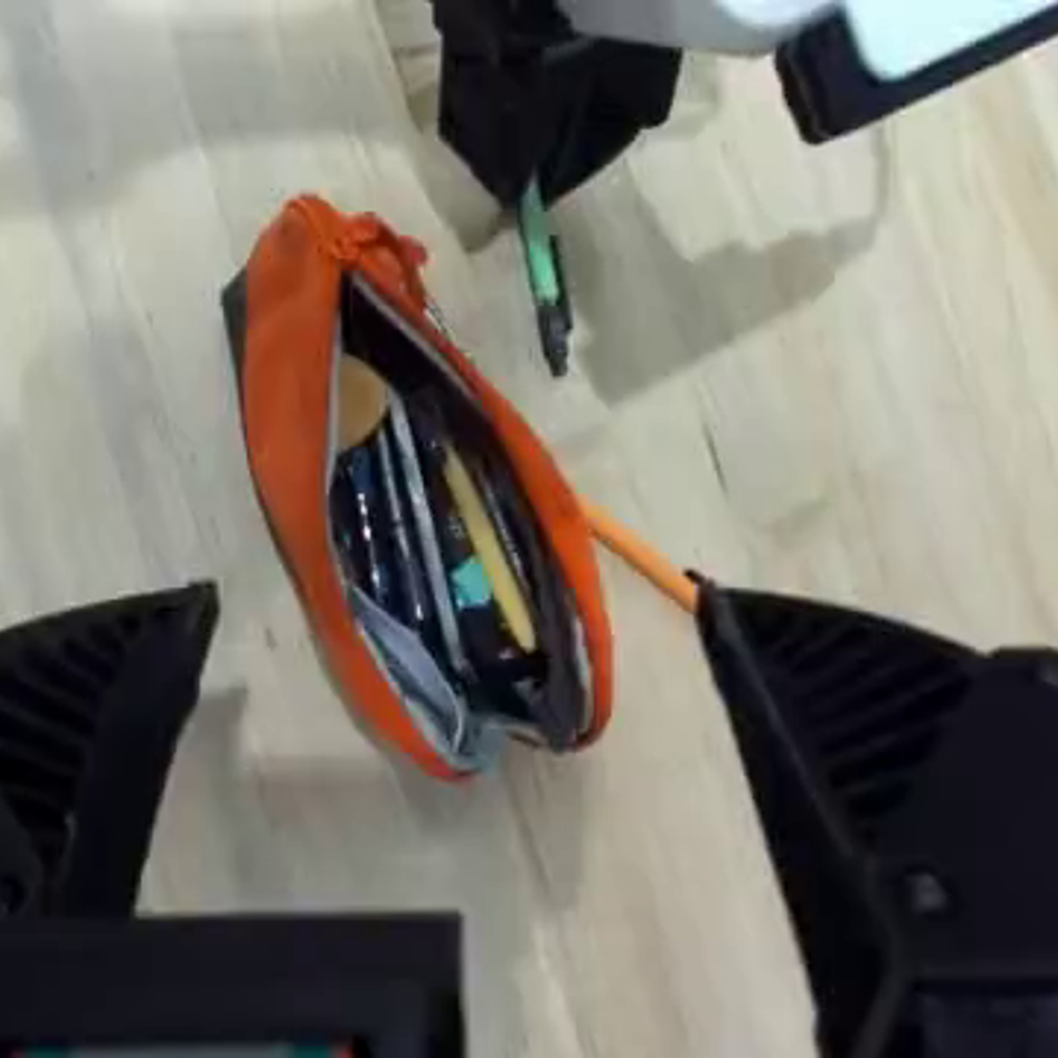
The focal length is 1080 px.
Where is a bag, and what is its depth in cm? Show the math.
Pixel: (430, 533)
Edge pixels: (294, 199), (518, 740)
Size in pixels = sqrt((518 - 294)^2 + (740 - 199)^2) = 586 px
Physical size: about 22.0 cm
Depth = focal length * physical size / size in pixels = 1080 * 22.0 / 586 = 40.5 cm
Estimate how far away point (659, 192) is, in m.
0.494
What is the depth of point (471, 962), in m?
0.431
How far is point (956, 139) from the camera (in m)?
0.531
